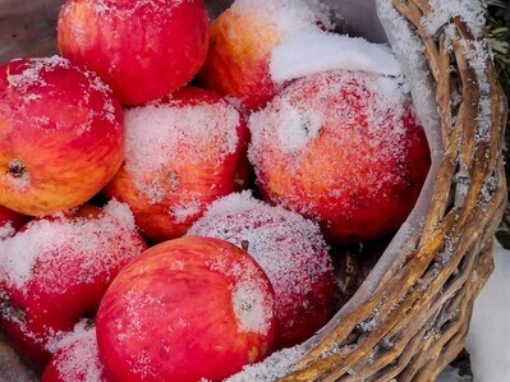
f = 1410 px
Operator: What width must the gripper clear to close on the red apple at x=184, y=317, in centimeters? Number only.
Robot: 7.3
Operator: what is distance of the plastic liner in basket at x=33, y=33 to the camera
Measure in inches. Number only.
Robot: 28.3
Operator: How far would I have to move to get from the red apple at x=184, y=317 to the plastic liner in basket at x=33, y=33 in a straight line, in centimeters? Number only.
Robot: 22.0
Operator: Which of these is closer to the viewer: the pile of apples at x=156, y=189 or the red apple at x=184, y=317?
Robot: red apple
